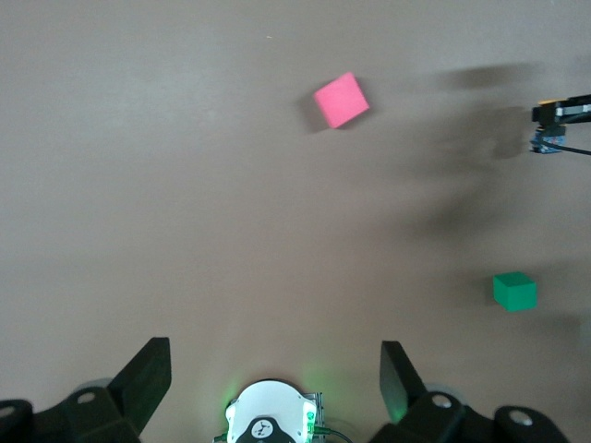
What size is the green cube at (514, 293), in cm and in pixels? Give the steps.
Actual size: about 7.1 cm
Edges: (514, 272), (514, 310)
Apparent size = 310 - 272 = 38 px
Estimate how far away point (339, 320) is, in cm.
68.9
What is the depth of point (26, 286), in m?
0.68
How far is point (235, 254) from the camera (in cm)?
65.4
